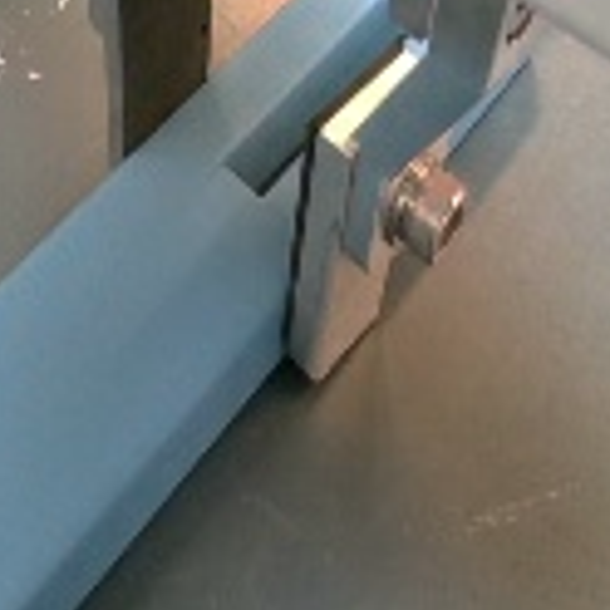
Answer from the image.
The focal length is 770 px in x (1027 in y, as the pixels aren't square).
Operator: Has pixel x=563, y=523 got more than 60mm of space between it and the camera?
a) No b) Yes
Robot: b
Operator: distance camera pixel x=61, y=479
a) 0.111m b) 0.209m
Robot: a
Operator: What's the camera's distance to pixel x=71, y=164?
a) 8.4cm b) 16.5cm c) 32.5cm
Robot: b
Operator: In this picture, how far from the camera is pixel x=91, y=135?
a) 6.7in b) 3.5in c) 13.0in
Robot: a
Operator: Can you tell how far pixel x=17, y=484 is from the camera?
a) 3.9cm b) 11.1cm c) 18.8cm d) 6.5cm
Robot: b
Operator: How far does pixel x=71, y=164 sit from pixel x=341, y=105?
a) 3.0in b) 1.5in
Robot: a
